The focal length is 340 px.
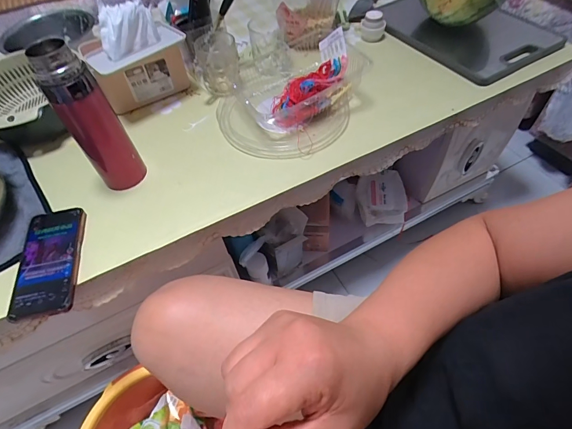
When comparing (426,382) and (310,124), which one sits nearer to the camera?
(426,382)

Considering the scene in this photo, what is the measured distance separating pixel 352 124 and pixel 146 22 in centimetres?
40.7

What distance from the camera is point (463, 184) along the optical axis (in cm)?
97.3

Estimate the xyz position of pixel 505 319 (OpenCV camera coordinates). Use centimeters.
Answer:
(16.9, 8.0, 26.3)

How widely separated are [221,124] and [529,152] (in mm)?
1224

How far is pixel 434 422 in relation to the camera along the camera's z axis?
11.09 inches

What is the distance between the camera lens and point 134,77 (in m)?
0.627

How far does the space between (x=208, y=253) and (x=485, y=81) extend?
0.623m

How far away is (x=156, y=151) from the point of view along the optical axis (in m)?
0.602

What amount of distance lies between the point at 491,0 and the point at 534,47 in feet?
0.437

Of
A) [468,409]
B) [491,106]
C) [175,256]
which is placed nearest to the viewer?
[468,409]

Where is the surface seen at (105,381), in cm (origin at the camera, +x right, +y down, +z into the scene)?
(-38.3, 35.4, 72.4)

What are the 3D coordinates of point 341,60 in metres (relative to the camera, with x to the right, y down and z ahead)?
(0.100, -0.278, 0.617)

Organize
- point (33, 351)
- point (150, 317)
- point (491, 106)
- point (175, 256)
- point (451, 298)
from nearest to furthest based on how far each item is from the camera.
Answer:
point (451, 298), point (150, 317), point (175, 256), point (33, 351), point (491, 106)

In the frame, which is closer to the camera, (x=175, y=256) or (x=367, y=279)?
(x=175, y=256)

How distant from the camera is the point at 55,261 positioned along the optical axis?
46.6cm

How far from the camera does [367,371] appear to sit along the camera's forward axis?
202mm

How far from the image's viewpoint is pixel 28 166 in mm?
602

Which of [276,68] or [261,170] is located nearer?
[261,170]

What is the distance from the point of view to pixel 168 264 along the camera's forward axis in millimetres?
519

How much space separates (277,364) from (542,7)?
1.419m

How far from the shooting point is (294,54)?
0.680 metres

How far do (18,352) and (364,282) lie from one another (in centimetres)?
80.7
